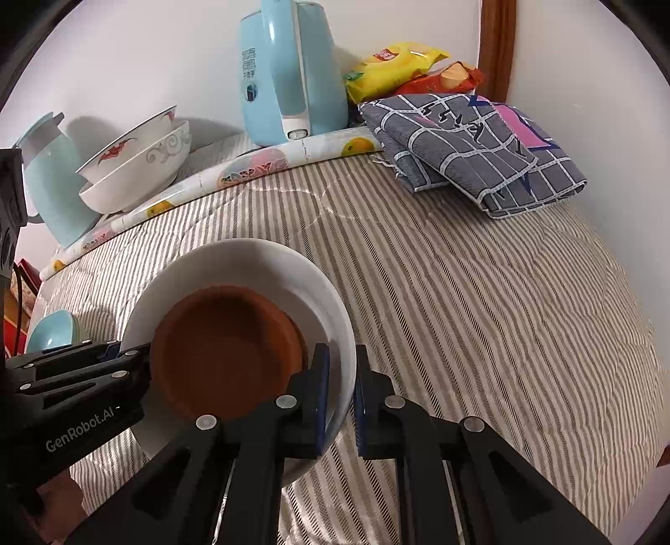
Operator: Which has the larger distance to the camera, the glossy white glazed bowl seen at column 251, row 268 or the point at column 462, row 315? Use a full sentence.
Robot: Depth comparison of the glossy white glazed bowl seen at column 251, row 268 and the point at column 462, row 315: the farther is the point at column 462, row 315.
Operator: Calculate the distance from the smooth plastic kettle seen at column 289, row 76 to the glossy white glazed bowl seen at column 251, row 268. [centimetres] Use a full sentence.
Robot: The distance separating the smooth plastic kettle seen at column 289, row 76 and the glossy white glazed bowl seen at column 251, row 268 is roughly 19.3cm.
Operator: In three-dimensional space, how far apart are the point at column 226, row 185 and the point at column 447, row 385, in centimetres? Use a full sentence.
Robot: Between the point at column 226, row 185 and the point at column 447, row 385, the distance is 28.5cm.
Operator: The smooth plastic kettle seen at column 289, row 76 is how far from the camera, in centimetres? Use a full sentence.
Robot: The distance from the camera to the smooth plastic kettle seen at column 289, row 76 is 17.9cm.
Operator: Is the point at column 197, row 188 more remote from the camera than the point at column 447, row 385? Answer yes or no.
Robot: yes
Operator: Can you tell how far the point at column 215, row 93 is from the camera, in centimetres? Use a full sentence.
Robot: The z-distance from the camera to the point at column 215, row 93 is 29.9cm.
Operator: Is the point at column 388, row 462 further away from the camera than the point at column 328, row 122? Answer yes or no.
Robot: no
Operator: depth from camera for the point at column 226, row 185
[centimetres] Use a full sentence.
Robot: The camera sees the point at column 226, row 185 at a depth of 25.6cm.
